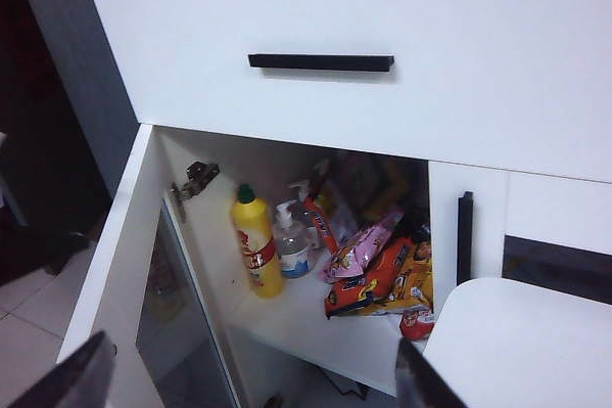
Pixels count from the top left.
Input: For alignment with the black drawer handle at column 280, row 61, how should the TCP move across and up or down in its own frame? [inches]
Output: 0.5 inches left / 2.7 inches down
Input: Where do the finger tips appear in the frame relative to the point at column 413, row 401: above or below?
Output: above
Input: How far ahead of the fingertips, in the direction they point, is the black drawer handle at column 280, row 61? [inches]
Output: 14.5 inches
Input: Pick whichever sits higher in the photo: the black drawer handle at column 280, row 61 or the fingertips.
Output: the black drawer handle at column 280, row 61
